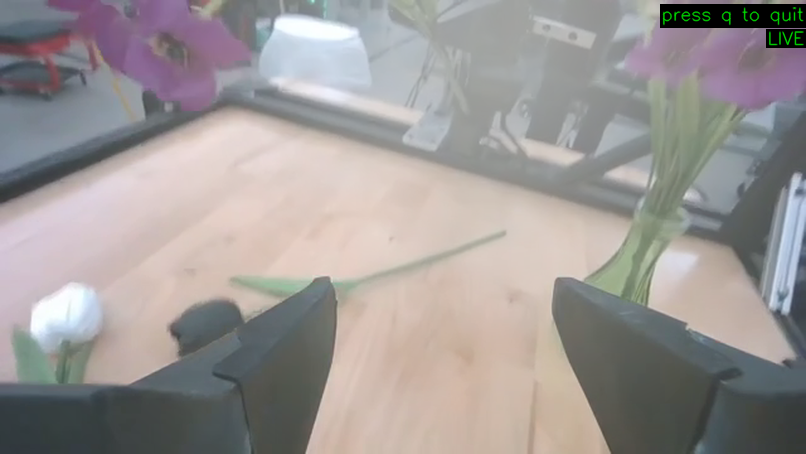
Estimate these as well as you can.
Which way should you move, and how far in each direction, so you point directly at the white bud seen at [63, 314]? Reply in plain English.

The lateral and vertical move bringing the gripper in line with the white bud seen at [63, 314] is 22.8 cm left and 8.2 cm down.

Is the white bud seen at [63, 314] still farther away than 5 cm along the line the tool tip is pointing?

yes

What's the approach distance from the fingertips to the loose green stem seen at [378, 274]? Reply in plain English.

Ignoring sideways offset, the loose green stem seen at [378, 274] is ahead of the fingertips along the gripper's pointing direction by 23.7 cm.

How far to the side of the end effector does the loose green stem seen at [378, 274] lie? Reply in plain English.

The side-to-side move that centers the gripper on the loose green stem seen at [378, 274] is 3.6 cm left.

